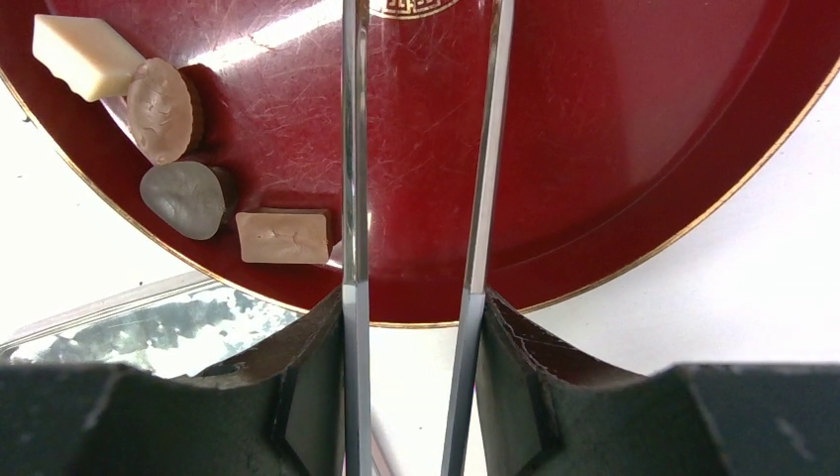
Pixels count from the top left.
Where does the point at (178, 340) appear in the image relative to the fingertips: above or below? Below.
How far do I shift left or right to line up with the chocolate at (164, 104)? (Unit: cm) Left 9.2 cm.
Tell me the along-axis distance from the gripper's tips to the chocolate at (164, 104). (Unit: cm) 5.6 cm.
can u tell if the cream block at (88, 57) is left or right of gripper Left.
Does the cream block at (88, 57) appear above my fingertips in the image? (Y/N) Y.
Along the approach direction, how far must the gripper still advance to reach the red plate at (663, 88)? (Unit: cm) 6.5 cm.
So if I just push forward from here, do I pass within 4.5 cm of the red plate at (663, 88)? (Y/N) N.
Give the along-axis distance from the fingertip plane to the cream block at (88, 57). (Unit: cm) 6.0 cm.
